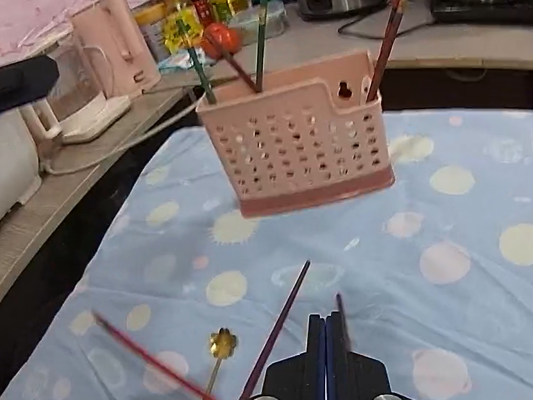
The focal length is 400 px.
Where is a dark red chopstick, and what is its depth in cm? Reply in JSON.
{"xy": [282, 318], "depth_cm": 35.2}
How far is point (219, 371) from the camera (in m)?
0.325
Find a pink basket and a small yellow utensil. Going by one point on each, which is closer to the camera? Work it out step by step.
Pink basket: pixel (299, 144), depth ≈ 40.8 cm
Small yellow utensil: pixel (221, 341), depth ≈ 34.0 cm
Comparison: 34.0 < 40.8
Answer: small yellow utensil
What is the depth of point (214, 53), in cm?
87.5
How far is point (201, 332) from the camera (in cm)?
36.1
